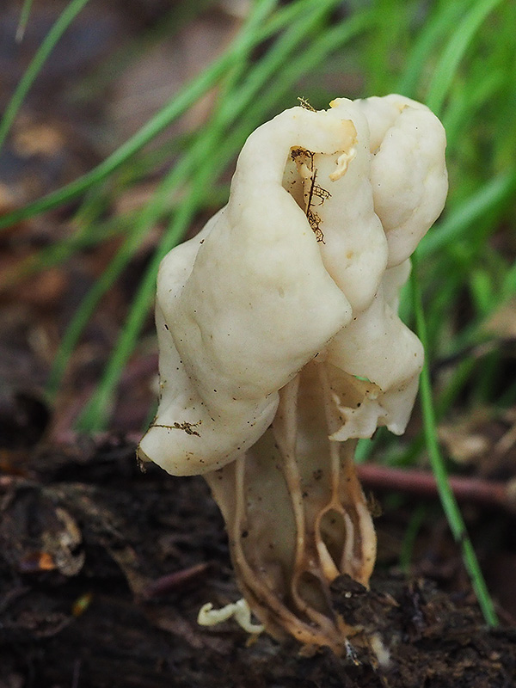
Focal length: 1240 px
Depth order question: does the mushroom stem come after the mushroom going away from the camera? (yes/no)
Yes
How far are the small twig near <175, 580> and the mushroom stem near <303, 514> from each other?
Approx. 2.6 cm
how far the point at <498, 317> from the mushroom near <297, 344>
Approx. 11.5 cm
Which of these two is further from the camera: the small twig near <175, 580>, the point at <498, 317>?
The point at <498, 317>
Estimate how far from the lens the small white sprout is.
Approx. 18.7 cm
Next: the green grass blade near <441, 468> or the point at <250, 334>, which is closer to the camera?
The point at <250, 334>
